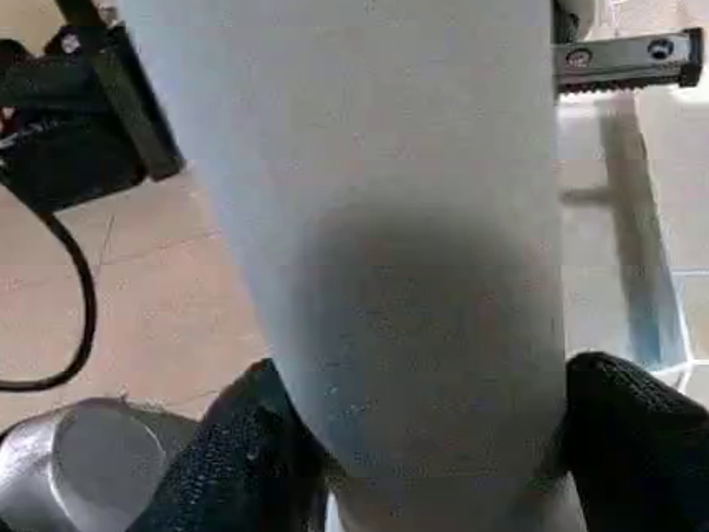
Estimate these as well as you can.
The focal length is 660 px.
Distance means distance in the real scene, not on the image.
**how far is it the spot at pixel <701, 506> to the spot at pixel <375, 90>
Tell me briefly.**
~2in

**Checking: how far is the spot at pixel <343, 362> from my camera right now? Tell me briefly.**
Somewhere near 3in.

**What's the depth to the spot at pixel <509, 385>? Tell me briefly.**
3in from the camera.

